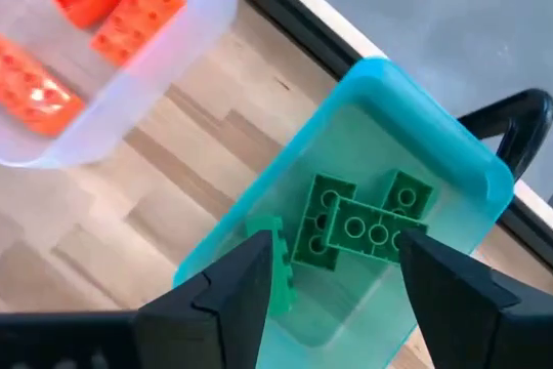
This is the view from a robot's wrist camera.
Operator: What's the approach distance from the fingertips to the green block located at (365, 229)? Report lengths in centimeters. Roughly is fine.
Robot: 10 cm
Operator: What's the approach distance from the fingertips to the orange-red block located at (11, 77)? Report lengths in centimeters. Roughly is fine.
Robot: 13 cm
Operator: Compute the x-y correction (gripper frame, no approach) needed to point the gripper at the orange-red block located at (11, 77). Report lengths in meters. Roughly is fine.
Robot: left by 0.20 m, up by 0.05 m
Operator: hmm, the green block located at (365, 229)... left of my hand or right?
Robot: right
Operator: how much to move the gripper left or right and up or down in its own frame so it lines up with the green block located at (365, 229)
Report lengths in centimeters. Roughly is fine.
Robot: right by 3 cm, down by 5 cm
